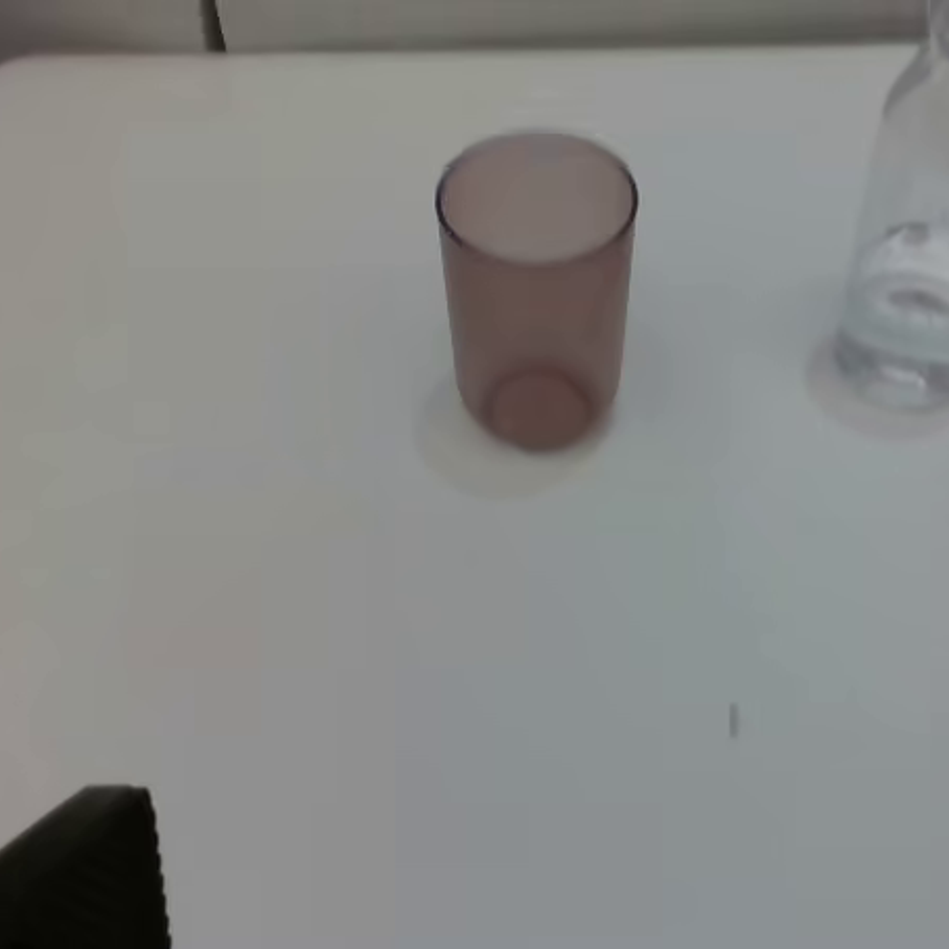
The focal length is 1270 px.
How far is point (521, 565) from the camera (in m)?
0.440
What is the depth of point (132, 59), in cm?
65.8
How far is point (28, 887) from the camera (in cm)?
9.3
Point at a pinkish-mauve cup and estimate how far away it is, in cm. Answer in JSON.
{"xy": [538, 283], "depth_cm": 40.8}
